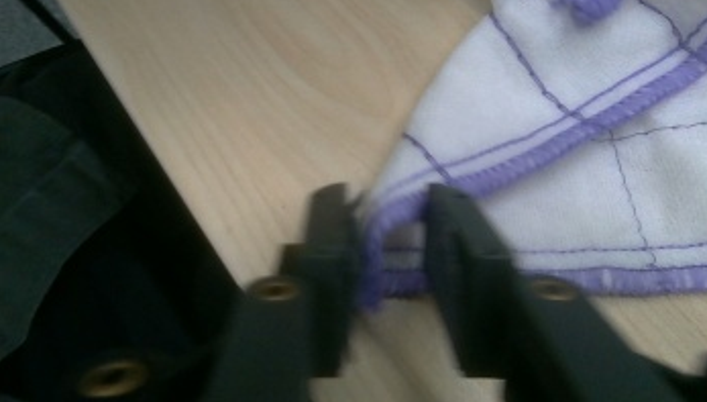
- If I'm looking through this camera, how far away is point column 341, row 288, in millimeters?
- Estimated at 75 mm.
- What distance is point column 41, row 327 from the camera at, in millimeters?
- I'd estimate 197 mm.
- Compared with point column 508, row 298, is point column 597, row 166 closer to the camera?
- no
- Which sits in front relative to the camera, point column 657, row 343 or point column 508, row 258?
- Looks like point column 508, row 258.
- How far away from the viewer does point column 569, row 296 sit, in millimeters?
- Roughly 67 mm.
